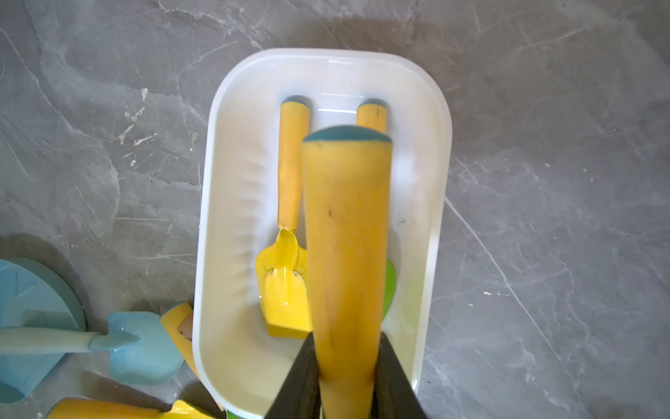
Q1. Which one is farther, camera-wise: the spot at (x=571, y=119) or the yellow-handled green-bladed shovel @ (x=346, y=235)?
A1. The spot at (x=571, y=119)

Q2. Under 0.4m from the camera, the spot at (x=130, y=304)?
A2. Yes

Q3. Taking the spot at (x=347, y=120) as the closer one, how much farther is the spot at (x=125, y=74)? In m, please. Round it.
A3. 0.03m

